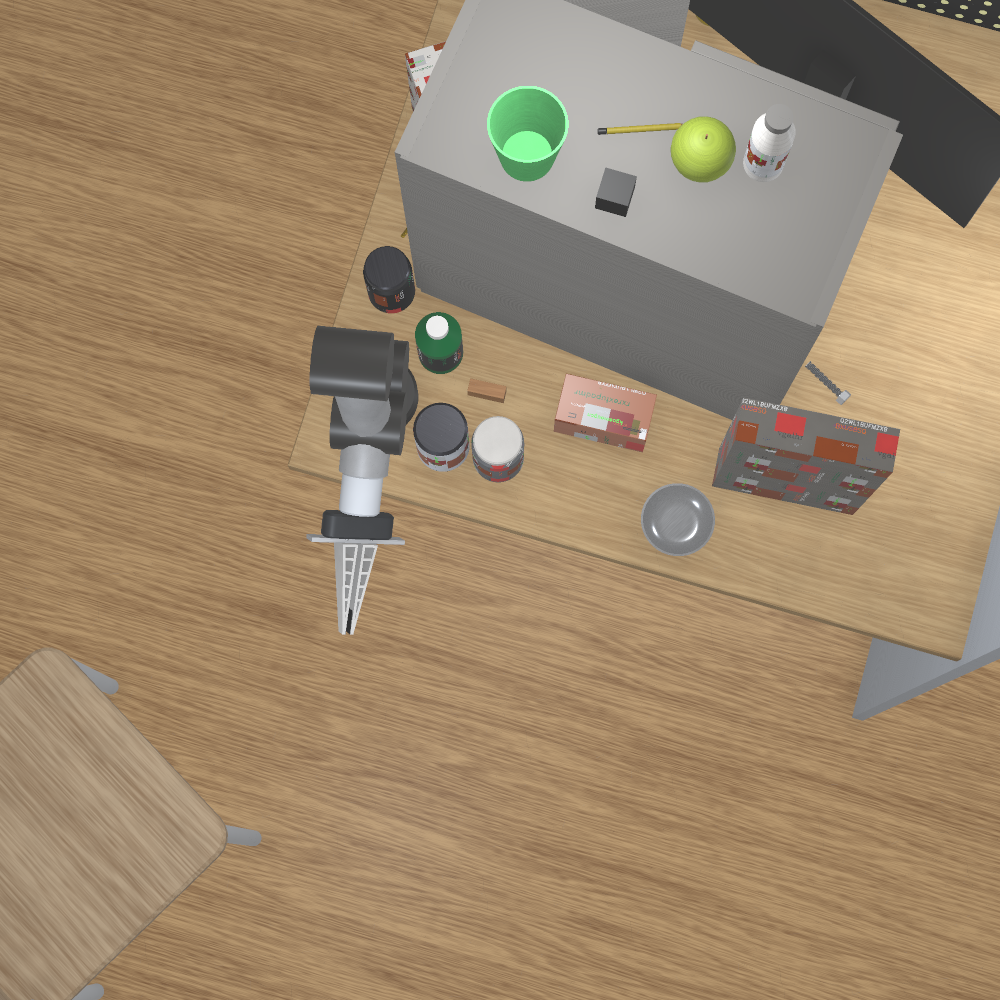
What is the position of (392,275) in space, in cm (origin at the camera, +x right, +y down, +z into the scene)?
(-14.7, -30.7, 262.8)

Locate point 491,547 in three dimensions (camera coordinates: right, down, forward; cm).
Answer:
(-1.6, 8.7, 353.4)

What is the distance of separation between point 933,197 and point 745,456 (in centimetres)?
48.1

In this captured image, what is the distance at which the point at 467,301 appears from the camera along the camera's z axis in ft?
8.821

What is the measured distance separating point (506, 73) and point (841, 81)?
1.657 ft

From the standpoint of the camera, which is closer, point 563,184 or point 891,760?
point 563,184

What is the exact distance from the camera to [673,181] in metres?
2.223

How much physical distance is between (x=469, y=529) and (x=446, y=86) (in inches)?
55.14

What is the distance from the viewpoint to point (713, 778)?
11.319 feet

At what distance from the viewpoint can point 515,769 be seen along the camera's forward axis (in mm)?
3455

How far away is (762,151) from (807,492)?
606 mm

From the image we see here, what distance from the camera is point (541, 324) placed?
2.644 metres

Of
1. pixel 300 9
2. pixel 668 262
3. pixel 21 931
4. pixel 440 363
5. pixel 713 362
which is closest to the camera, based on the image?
pixel 668 262

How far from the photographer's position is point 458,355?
2672mm

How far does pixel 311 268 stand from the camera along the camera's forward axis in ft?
11.942

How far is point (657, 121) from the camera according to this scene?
7.341ft

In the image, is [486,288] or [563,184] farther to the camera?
[486,288]

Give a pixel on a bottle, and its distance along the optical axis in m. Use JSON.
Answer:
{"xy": [769, 144], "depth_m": 2.121}

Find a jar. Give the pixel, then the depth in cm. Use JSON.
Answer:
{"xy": [389, 279], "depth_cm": 262.7}
